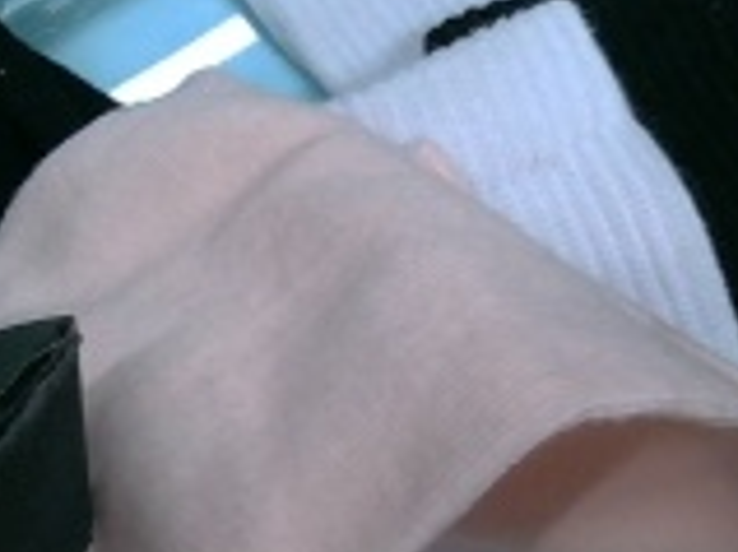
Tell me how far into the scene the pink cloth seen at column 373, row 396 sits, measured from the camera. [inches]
4 inches from the camera.
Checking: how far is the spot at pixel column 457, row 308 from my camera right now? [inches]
Depth: 4 inches.
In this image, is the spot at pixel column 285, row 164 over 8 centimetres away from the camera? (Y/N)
Y.
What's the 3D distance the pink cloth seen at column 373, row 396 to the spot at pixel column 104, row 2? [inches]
About 4 inches, straight-line.
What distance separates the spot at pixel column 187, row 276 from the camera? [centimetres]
Its depth is about 11 centimetres.
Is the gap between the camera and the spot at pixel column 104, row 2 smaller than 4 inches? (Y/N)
N.
